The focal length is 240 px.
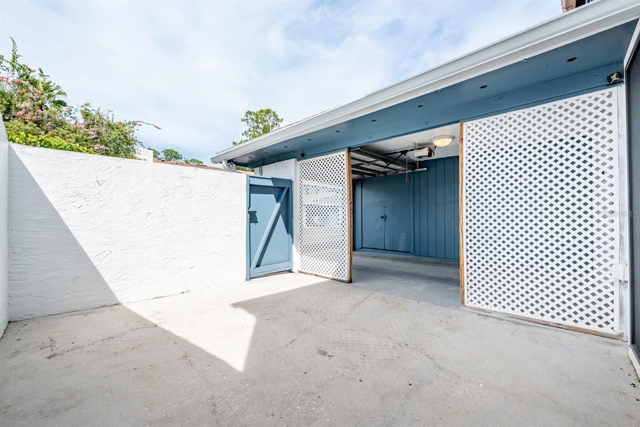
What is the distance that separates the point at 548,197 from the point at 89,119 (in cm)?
1485

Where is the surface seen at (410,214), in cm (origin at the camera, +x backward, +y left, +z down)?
(-759, -289, 4)

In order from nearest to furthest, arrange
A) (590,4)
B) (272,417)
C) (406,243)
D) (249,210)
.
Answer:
(272,417) → (590,4) → (249,210) → (406,243)

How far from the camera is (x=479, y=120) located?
9.82ft

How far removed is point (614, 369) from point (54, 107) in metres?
18.3

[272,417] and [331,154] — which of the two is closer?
[272,417]

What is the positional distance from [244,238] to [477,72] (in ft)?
13.3

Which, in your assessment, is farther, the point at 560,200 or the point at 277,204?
the point at 277,204

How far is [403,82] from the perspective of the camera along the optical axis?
272cm

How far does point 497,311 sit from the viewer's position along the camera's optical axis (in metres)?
2.88

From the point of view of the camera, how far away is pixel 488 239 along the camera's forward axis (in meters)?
2.96

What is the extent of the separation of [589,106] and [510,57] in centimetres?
111

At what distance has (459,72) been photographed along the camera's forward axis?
7.82ft

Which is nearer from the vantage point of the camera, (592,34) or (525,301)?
(592,34)

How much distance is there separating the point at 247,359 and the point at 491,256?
116 inches

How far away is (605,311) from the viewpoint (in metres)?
2.31

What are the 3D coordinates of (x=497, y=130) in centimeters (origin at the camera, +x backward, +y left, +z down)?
(-288, -213, -99)

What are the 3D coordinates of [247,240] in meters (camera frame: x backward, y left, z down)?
(-4.45, 1.36, 0.50)

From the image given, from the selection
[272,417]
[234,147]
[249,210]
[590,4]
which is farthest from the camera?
[234,147]

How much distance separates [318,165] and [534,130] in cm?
326

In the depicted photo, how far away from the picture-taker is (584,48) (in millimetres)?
2031

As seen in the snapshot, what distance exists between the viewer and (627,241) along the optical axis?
2188 millimetres

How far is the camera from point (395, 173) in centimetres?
795
